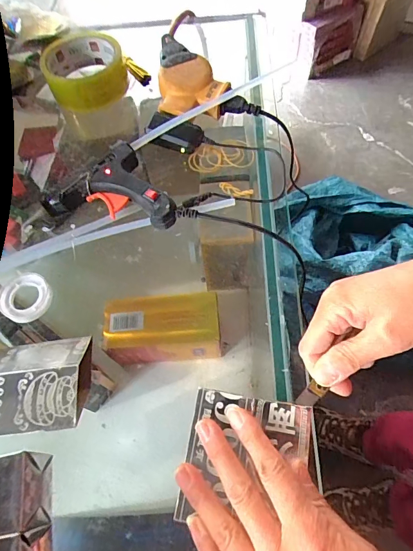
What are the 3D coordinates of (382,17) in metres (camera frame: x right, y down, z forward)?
(0.696, -1.019, 1.468)

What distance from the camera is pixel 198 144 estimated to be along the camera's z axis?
37.5cm

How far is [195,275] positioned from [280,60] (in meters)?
1.242

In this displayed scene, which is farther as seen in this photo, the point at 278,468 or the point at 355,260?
the point at 355,260

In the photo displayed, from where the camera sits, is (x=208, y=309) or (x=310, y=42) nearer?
(x=208, y=309)

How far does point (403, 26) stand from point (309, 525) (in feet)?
6.392

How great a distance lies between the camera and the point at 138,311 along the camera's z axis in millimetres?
467

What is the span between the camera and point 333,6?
135.2 cm

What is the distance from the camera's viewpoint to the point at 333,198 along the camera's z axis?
1.118 metres

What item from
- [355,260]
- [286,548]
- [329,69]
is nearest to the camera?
[286,548]

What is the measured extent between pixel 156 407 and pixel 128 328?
12.1 cm

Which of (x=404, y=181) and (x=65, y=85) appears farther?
(x=404, y=181)

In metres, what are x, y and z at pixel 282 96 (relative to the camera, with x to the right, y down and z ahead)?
(0.309, -0.730, 1.518)

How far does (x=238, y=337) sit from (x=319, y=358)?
0.276 m

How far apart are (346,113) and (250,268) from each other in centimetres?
131.4

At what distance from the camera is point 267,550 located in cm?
20.7

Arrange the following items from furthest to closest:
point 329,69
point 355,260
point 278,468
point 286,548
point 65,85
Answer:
point 329,69, point 355,260, point 65,85, point 278,468, point 286,548

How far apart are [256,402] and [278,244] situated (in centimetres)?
13.3

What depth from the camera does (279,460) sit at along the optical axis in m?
0.233

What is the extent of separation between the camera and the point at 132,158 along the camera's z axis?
0.350 meters

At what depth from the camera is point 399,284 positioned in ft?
0.783

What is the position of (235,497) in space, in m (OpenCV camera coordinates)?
(0.017, 0.136, 0.227)

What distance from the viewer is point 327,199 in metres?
1.116
